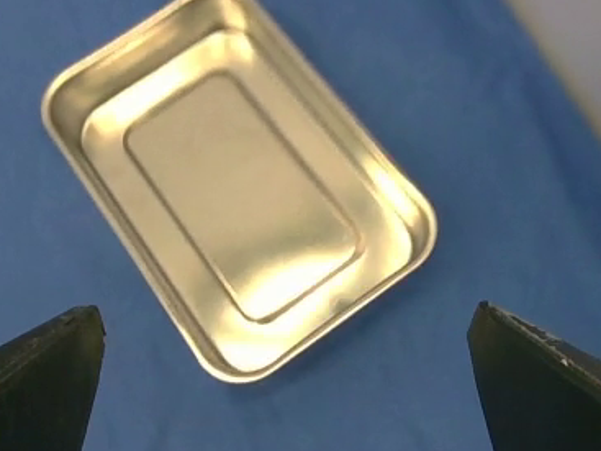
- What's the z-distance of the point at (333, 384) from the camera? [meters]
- approximately 0.387 meters
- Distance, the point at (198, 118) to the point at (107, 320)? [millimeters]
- approximately 150 millimeters
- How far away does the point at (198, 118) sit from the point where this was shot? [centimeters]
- approximately 45.0 centimeters
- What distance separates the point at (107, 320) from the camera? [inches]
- approximately 16.1 inches
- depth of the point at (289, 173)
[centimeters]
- approximately 43.3 centimeters
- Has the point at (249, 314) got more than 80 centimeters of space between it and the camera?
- nope
